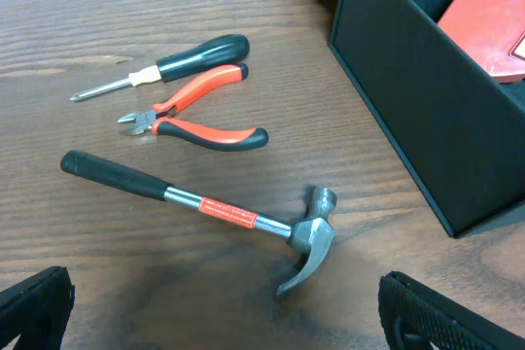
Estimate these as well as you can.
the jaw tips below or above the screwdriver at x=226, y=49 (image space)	Below.
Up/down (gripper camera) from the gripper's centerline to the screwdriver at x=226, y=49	Up.
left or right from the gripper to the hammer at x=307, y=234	Right.
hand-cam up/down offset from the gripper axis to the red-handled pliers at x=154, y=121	0.3 inches up.
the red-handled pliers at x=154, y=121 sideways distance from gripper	2.1 inches left.
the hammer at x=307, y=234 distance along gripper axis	2.8 inches.
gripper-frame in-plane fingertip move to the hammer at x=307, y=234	1.8 inches right and 1.3 inches down.
